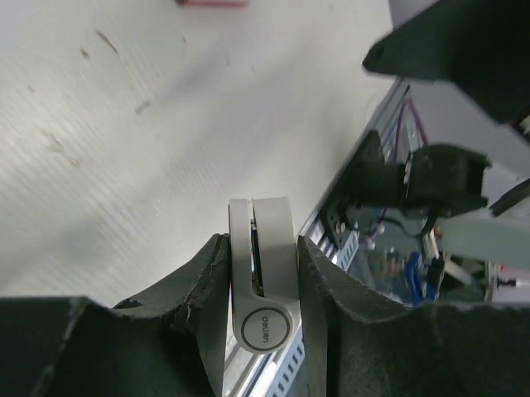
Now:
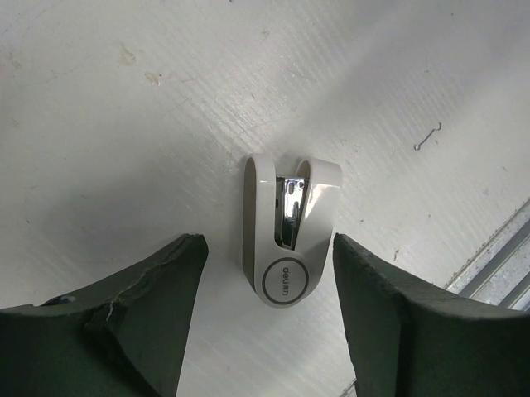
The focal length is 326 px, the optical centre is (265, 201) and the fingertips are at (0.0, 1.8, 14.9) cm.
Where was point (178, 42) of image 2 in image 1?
[97, 137]
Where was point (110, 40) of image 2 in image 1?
[40, 129]
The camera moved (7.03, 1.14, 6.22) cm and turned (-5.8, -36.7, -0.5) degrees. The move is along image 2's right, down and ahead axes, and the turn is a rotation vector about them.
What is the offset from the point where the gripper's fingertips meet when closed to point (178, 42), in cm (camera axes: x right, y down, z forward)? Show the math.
Match in image 1: (97, 137)
Lens distortion: small
Corrected for the turn = (97, 137) rotated by (5.8, 36.7, 0.5) degrees = (319, 109)
Shift in x = 319 - 178 = 141 px
Pixels from centre = 319 - 265 = 54 px
Depth = (focal length × move right - pixels from centre × move ahead) / shift = (326 × 7.03 - 54 × 6.22) / 141 = (2291.78 - 335.88) / 141 = 1955.9 / 141 = 13.9 cm
Right of the camera = (x - centre x) × depth / focal length = (178 - 265) × 13.9 / 326 = -3.7 cm
Down from the camera = (y - centre y) × depth / focal length = (42 - 201) × 13.9 / 326 = -6.8 cm
Offset = (right, down, depth) - fingertips = (-3.7, -6.8, 13.9) - (0.0, 1.8, 14.9) = (-3.7, -8.6, -1.0) cm
Between the fingers? no
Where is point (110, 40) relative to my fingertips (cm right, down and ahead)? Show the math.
Match in image 1: (40, 129)
Lens distortion: small
Corrected for the turn = (40, 129) rotated by (5.8, 36.7, 0.5) degrees = (276, 108)
Shift in x = 276 - 110 = 166 px
Pixels from centre = 276 - 265 = 11 px
Depth = (focal length × move right - pixels from centre × move ahead) / shift = (326 × 7.03 - 11 × 6.22) / 166 = (2291.78 - 68.42) / 166 = 2223.36 / 166 = 13.4 cm
Right of the camera ≈ -6.5 cm
Down from the camera ≈ -6.7 cm
Offset = (right, down, depth) - fingertips = (-6.5, -6.7, 13.4) - (0.0, 1.8, 14.9) = (-6.5, -8.5, -1.5) cm
Between the fingers? no
